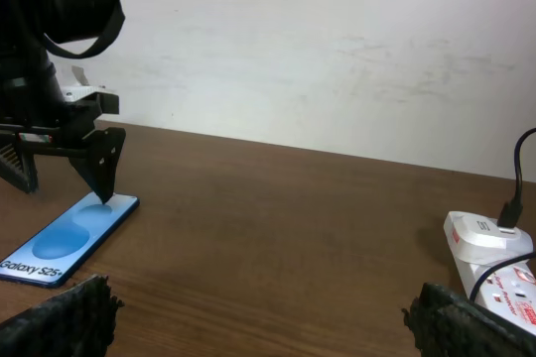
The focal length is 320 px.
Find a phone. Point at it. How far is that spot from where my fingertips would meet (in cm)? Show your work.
Where the fingertips would meet: at (265, 295), depth: about 9.5 cm
Phone: at (41, 266), depth: about 31.8 cm
Ahead = object depth - fingertip depth = 31.8 - 9.5 = 22.3 cm
Right of the fingertips: about -22.4 cm
Down from the fingertips: about 5.4 cm
Total distance = sqrt(ahead^2 + right^2 + down^2) = sqrt(22.3^2 + (-22.4)^2 + 5.4^2) = 32.1 cm
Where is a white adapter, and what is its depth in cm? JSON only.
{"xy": [483, 244], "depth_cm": 31.7}
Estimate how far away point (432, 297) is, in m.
0.086
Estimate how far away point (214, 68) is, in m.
0.603
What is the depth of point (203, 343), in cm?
26.4
